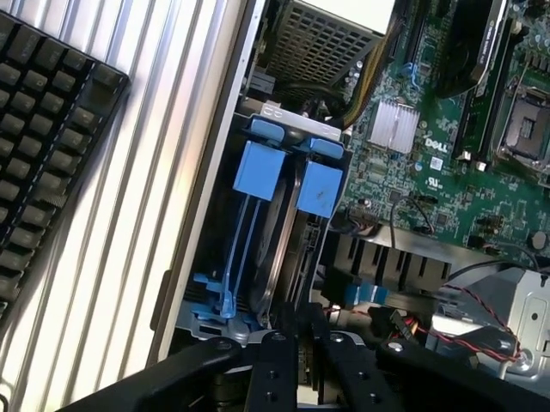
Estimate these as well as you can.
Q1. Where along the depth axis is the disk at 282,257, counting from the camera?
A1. 18.4 centimetres

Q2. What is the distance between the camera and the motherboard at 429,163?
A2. 34.6 centimetres

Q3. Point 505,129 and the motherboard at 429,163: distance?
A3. 9.7 centimetres

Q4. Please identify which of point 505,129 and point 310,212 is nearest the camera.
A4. Point 310,212

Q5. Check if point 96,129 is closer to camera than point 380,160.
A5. Yes

